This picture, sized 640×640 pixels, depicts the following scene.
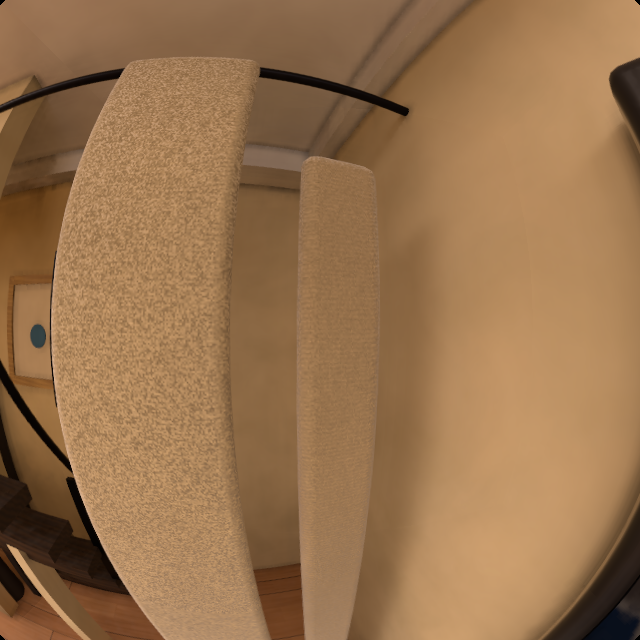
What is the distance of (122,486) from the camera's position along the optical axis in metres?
0.283

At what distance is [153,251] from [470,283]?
0.536 m

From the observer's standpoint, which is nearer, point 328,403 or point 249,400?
point 328,403

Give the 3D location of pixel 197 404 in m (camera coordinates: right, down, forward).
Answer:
(-0.168, 0.116, 0.333)

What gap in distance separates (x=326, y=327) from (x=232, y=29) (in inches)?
38.75

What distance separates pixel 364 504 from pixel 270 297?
1170 mm

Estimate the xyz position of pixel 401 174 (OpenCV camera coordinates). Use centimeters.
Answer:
(22.5, -40.2, 65.1)

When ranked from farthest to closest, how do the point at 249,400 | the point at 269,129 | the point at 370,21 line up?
the point at 249,400 > the point at 269,129 > the point at 370,21

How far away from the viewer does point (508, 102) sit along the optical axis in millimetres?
297

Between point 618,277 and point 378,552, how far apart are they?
3.258ft

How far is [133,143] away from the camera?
11.51 inches

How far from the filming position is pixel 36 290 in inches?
34.48

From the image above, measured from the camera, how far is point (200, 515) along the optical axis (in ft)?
1.059

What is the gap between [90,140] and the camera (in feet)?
0.864

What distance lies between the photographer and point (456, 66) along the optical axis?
37.9 centimetres

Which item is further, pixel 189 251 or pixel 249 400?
pixel 249 400

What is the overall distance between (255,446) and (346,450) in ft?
3.870

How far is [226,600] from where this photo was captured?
0.318m

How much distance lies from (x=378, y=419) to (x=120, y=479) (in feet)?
2.234

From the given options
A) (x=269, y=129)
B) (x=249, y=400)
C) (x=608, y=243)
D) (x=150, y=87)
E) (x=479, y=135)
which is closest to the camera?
(x=608, y=243)

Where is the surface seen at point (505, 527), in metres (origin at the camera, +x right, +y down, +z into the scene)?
(0.335, 0.375, 0.303)

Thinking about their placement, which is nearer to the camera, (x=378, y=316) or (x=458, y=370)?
(x=378, y=316)

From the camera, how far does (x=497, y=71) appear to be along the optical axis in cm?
28.9
